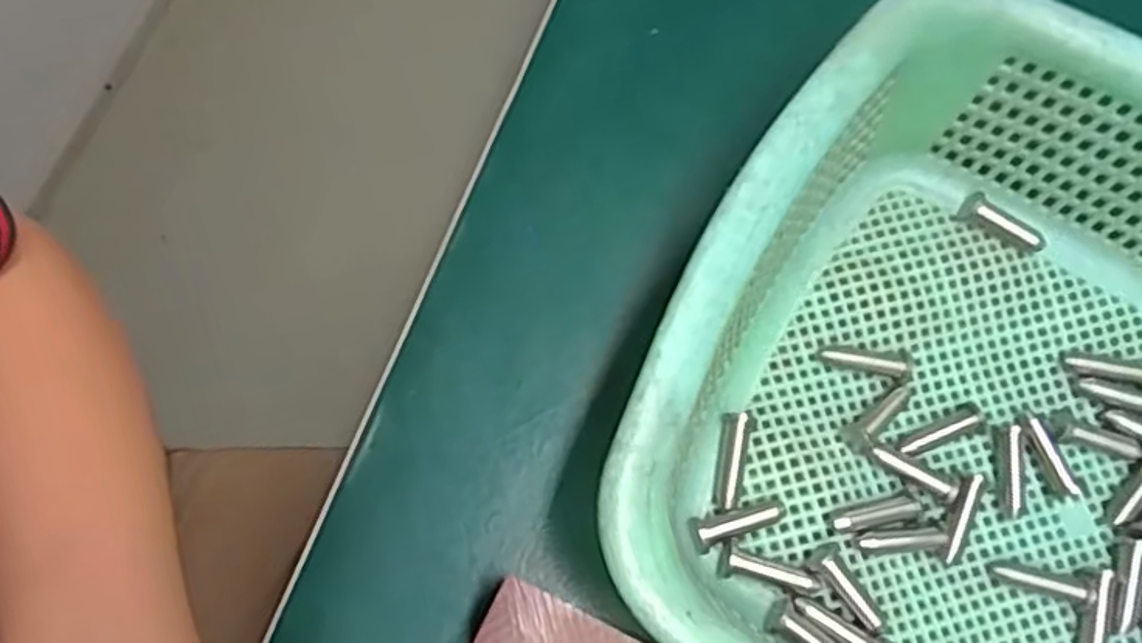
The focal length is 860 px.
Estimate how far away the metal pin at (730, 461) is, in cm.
27.8
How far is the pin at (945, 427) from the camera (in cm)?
29.0
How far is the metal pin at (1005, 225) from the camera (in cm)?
30.5
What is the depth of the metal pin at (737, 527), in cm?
27.1
